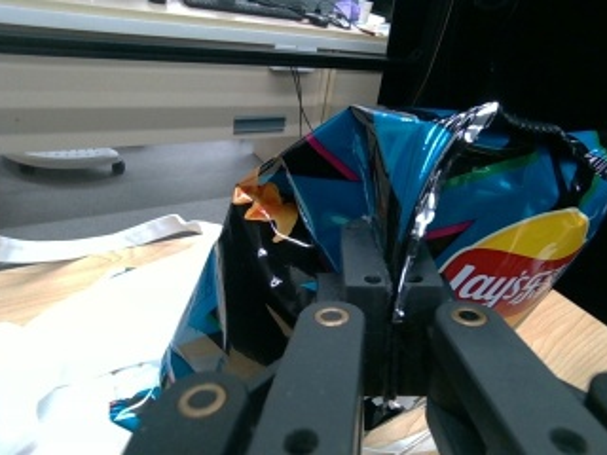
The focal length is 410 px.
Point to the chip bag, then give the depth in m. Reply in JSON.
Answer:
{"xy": [461, 207], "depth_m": 0.108}

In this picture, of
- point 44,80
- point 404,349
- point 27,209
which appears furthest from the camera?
point 27,209

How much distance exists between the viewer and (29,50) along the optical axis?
3.567ft

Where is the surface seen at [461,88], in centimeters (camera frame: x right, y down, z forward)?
(56.2, -49.4, 141.8)

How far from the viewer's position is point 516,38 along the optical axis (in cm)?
123.0

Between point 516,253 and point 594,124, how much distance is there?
1.244m

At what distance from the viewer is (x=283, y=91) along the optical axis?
1.528 m

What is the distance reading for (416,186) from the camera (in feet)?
0.301

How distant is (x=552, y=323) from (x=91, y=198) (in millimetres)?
1687

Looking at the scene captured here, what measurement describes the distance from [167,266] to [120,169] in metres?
1.688

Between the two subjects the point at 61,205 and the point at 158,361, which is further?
the point at 61,205

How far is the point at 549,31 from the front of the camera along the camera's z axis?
113.7 cm

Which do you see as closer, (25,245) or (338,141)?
(338,141)

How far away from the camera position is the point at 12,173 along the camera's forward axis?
5.820 ft

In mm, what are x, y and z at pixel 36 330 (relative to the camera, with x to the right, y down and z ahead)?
(-191, 75, 310)

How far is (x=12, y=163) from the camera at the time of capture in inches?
70.28

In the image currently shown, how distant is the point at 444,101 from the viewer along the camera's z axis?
146.7cm

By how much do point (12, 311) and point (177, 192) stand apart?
1.453 m
